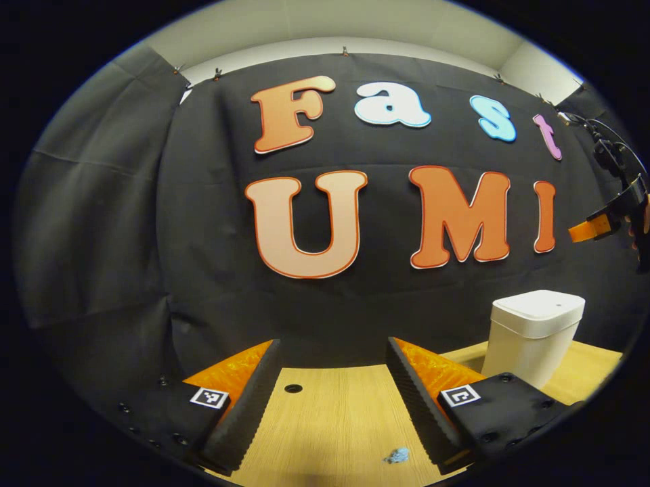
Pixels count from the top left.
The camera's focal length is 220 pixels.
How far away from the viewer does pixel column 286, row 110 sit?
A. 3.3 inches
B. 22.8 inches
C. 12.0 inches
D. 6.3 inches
B.
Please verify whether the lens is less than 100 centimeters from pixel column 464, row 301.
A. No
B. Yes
B.
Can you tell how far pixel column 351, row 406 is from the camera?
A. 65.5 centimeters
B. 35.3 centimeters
B.
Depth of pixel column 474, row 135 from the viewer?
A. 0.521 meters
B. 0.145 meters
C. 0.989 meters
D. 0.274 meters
A.
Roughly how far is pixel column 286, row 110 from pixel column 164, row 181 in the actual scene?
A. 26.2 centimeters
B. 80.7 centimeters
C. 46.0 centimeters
C.
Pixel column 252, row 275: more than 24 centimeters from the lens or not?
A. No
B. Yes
B.
